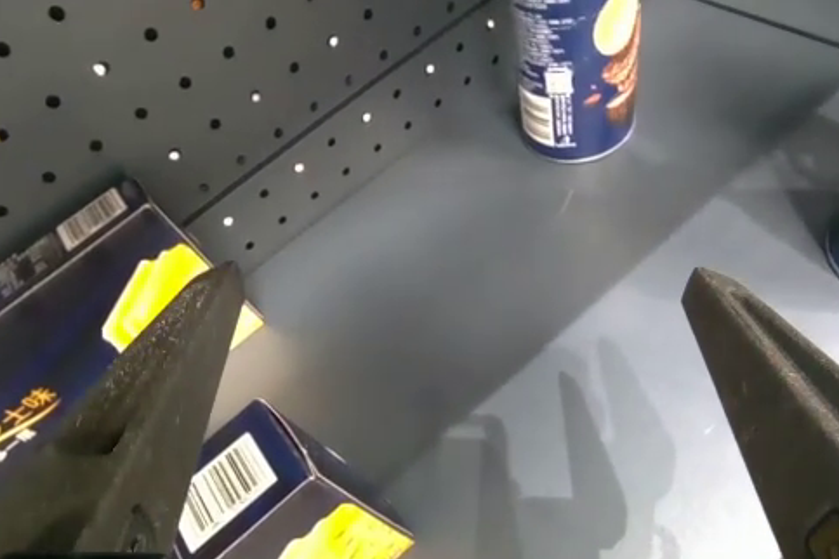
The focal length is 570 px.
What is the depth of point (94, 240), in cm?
24.2
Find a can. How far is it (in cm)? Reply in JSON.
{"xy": [579, 33], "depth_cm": 26.9}
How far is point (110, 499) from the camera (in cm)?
7.1
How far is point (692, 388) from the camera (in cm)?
24.3
